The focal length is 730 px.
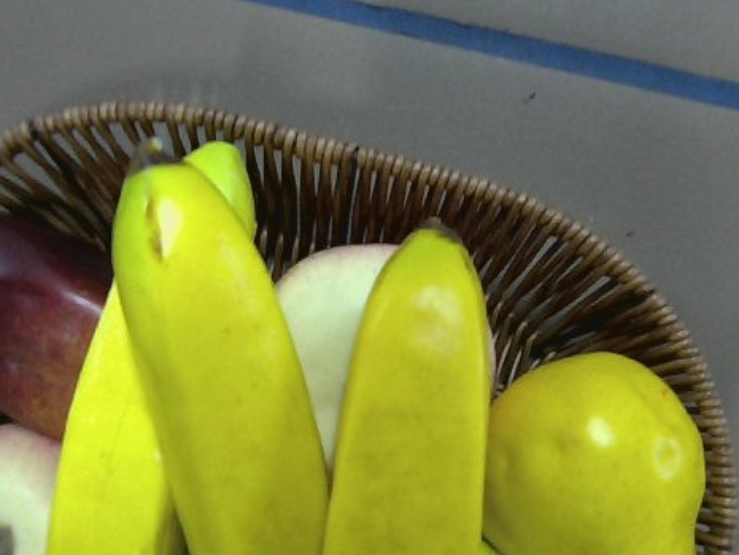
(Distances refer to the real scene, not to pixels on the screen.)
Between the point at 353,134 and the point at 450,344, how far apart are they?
133mm

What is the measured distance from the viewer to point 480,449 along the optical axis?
0.576ft

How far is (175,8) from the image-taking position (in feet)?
0.958

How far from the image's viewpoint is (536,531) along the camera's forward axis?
208mm

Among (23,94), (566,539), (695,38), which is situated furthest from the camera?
(23,94)

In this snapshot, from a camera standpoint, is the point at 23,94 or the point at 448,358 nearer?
the point at 448,358

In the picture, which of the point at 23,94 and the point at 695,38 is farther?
the point at 23,94

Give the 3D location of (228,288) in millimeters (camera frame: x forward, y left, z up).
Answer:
(172, 33, -3)

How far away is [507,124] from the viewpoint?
0.282m

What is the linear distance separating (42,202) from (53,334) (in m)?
0.061

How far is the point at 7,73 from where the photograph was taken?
297 millimetres

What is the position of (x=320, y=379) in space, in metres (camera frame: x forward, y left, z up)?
(0.208, 0.014, -0.029)

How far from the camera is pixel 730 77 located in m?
0.275

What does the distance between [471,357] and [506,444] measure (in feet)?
0.164

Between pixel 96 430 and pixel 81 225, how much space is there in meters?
0.109

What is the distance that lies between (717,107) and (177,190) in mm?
209

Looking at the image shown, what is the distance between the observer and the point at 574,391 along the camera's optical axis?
0.211 metres

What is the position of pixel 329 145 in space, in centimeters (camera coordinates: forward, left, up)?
(24.0, 1.3, 4.3)

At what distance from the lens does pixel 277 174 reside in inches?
10.10

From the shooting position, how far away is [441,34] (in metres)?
0.284

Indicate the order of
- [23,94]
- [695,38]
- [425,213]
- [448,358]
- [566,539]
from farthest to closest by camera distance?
[23,94], [695,38], [425,213], [566,539], [448,358]

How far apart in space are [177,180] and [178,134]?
85mm

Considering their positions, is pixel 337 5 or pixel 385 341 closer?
pixel 385 341
